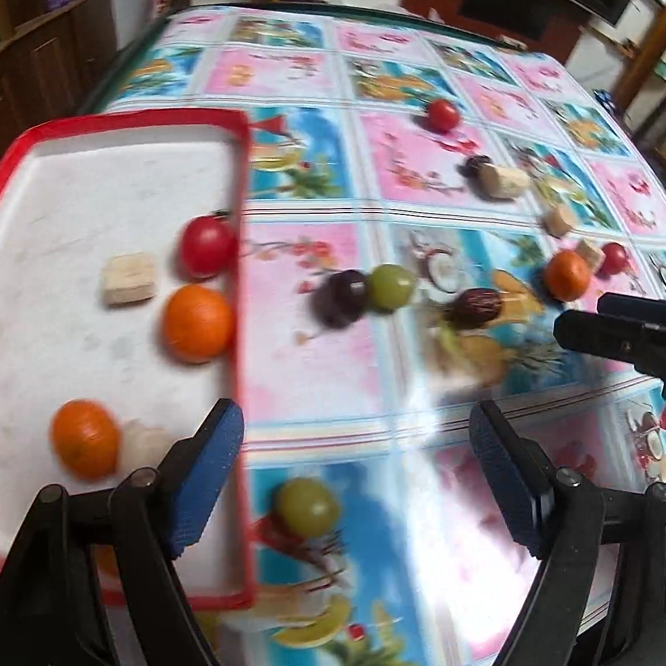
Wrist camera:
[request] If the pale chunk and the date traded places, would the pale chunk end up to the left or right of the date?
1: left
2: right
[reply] 2
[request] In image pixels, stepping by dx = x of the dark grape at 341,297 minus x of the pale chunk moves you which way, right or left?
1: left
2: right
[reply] 2
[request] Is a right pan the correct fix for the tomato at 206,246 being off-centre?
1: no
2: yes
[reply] 1
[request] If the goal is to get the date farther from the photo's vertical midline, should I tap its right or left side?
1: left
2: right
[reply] 1
